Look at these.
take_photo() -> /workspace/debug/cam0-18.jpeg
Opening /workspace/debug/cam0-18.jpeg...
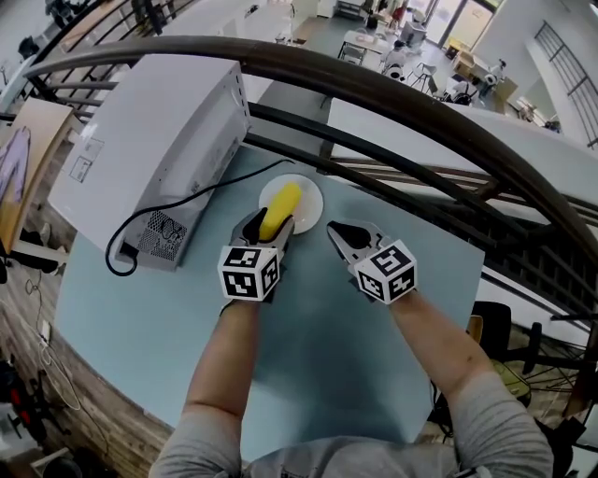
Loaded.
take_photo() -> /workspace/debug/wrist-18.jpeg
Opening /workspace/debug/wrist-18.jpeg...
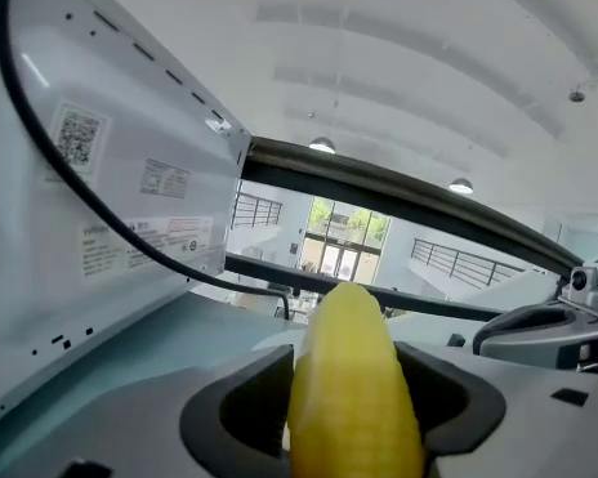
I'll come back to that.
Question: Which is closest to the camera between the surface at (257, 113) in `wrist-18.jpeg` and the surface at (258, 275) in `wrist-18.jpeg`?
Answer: The surface at (258, 275) in `wrist-18.jpeg`

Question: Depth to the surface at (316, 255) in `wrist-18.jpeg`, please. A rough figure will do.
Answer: 6.2 m

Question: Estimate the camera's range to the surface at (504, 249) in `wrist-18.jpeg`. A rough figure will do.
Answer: 0.3 m

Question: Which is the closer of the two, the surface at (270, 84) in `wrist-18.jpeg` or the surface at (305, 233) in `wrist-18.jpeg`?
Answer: The surface at (270, 84) in `wrist-18.jpeg`

